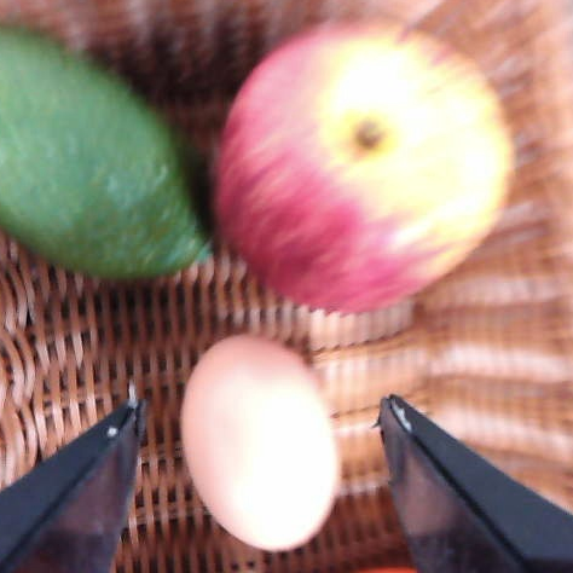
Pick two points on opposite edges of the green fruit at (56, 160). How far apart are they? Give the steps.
Real span: about 4.6 cm
Opposite edges: (10, 231), (113, 76)
Span in the image = sqrt((113 - 10)^2 + (231 - 76)^2) = 186 px
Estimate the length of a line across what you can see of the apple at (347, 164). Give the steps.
Real span: about 6.6 cm
Opposite edges: (223, 135), (502, 200)
Span in the image = sqrt((502 - 223)^2 + (200 - 135)^2) = 286 px
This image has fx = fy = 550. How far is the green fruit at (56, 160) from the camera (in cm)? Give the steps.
Distance = focal length * real span / span in the image = 550 * 4.6 / 186 = 13.6 cm
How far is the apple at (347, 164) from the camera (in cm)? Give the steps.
Distance = focal length * real span / span in the image = 550 * 6.6 / 286 = 12.7 cm
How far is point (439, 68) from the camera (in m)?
0.125
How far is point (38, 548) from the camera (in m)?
0.077
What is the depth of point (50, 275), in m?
0.178
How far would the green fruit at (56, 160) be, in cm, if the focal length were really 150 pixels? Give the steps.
Distance = focal length * real span / span in the image = 150 * 4.6 / 186 = 3.7 cm
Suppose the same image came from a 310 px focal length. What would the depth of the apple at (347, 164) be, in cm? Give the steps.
Distance = focal length * real span / span in the image = 310 * 6.6 / 286 = 7.2 cm
